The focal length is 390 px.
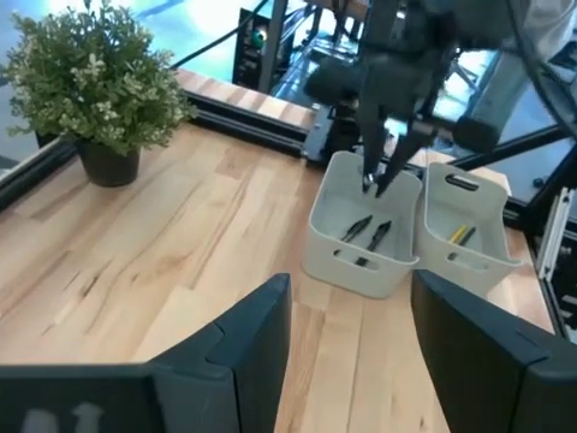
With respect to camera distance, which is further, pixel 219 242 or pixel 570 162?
pixel 570 162

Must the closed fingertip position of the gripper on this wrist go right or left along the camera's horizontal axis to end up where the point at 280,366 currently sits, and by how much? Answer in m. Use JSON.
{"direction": "left", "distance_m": 0.019}

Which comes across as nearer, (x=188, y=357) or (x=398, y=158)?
(x=188, y=357)

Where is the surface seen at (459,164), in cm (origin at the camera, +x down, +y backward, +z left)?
(-8.7, -62.9, -28.5)

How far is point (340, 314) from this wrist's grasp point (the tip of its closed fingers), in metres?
0.375

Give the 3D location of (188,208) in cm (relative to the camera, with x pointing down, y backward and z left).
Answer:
(-1.1, -55.0, 13.8)

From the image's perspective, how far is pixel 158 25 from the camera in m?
3.178

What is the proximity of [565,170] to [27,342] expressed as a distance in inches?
29.14

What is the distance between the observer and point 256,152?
68.2cm

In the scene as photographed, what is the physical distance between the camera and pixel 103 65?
41.9 centimetres

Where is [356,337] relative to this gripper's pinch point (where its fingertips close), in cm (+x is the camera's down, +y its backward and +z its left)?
(12.1, -34.0, -6.2)

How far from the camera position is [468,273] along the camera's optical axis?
0.504m

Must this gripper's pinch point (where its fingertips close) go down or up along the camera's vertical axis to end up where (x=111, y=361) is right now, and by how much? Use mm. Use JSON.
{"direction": "down", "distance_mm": 118}

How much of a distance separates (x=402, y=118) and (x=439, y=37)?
2.96 inches

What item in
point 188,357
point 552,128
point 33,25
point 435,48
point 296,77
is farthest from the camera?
point 296,77

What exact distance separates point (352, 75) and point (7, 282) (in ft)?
1.349

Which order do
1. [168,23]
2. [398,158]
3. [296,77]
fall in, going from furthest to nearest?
1. [168,23]
2. [296,77]
3. [398,158]

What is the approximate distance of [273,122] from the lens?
0.733 metres

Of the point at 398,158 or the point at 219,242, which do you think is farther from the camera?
the point at 219,242

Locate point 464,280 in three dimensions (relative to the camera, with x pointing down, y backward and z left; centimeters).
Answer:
(8.8, -51.5, -24.1)

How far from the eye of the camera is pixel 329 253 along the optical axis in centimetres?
45.8

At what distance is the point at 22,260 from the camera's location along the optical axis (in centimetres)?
44.2

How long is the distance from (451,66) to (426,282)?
0.299 m

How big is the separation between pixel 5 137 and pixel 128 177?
1.883m

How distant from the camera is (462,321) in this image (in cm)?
7.3

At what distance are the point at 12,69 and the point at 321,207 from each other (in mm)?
399

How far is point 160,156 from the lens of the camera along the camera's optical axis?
2.041ft
